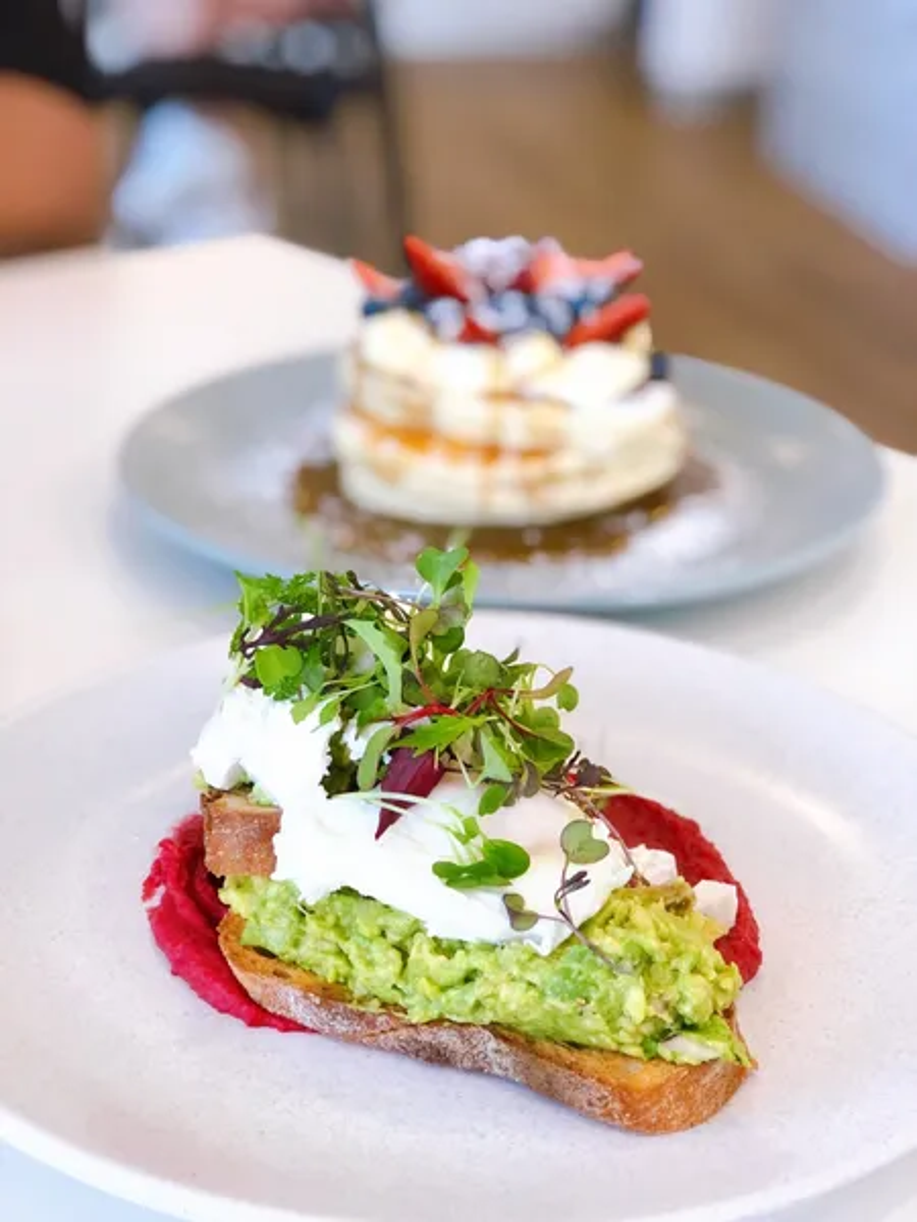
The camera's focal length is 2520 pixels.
If you measured the avocado toast at (453, 858) with a tape, what would you get along its longest side in inches?
5.7

How far does the avocado toast at (453, 858) lie from the point of view of this shot in inches?
20.8

How far is the avocado toast at (453, 858) to the slice of toasted bread at (494, 1047) in inches?
1.6

Longest side of the gray plate at (665, 563) — how long in inches?
9.9

